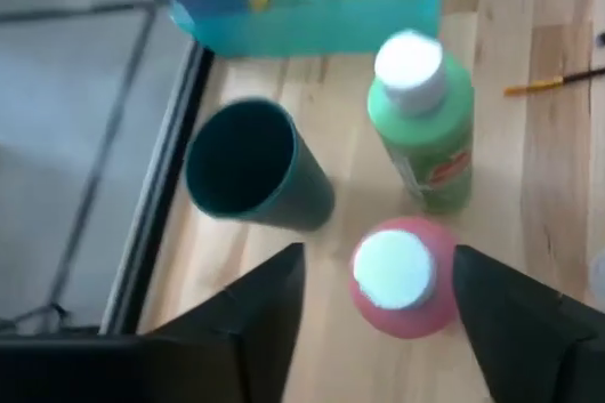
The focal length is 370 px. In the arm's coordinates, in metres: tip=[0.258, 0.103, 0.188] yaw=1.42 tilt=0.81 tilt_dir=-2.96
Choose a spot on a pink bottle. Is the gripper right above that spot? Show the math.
Pink bottle: pixel (401, 279)
Where the gripper would land: (393, 281)
Error right in the picture ~ 0.003 m
Error up in the picture ~ 0.000 m
Picture right, in the arm's axes = (cos(yaw), sin(yaw)) = (cos(1.42), sin(1.42)) = (0.150, 0.989)
Picture up, in the arm's axes = (-sin(yaw), cos(yaw)) = (-0.989, 0.150)
Move = error right * picture right + error up * picture up = 0.003 * (0.150, 0.989) + 0.000 * (-0.989, 0.150) = (0.000, 0.003) m
Goal = tip + move = (0.258, 0.103) + (0.000, 0.003) = (0.258, 0.106) m
Distance to move = sqrt(0.000**2 + 0.003**2) = 0.003 m
Lined up (within 0.02 m)? 0.003 < 0.02, so yes
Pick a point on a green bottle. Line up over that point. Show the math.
Green bottle: pixel (420, 91)
Where the gripper would land: (393, 281)
Error right in the picture ~ 0.015 m
Error up in the picture ~ 0.075 m
Picture right, in the arm's axes = (cos(yaw), sin(yaw)) = (cos(1.42), sin(1.42)) = (0.150, 0.989)
Picture up, in the arm's axes = (-sin(yaw), cos(yaw)) = (-0.989, 0.150)
Move = error right * picture right + error up * picture up = 0.015 * (0.150, 0.989) + 0.075 * (-0.989, 0.150) = (-0.072, 0.026) m
Goal = tip + move = (0.258, 0.103) + (-0.072, 0.026) = (0.186, 0.129) m
Distance to move = sqrt((-0.072)**2 + 0.026**2) = 0.077 m
Lined up before moving (within 0.02 m)? 0.077 >= 0.02, so no
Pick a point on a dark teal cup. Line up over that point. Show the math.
Dark teal cup: pixel (258, 182)
Where the gripper would land: (393, 281)
Error right in the picture ~ -0.129 m
Error up in the picture ~ 0.109 m
Picture right, in the arm's axes = (cos(yaw), sin(yaw)) = (cos(1.42), sin(1.42)) = (0.150, 0.989)
Picture up, in the arm's axes = (-sin(yaw), cos(yaw)) = (-0.989, 0.150)
Move = error right * picture right + error up * picture up = -0.129 * (0.150, 0.989) + 0.109 * (-0.989, 0.150) = (-0.127, -0.111) m
Goal = tip + move = (0.258, 0.103) + (-0.127, -0.111) = (0.131, -0.008) m
Distance to move = sqrt((-0.127)**2 + (-0.111)**2) = 0.169 m
Lined up before moving (within 0.02 m)? 0.169 >= 0.02, so no
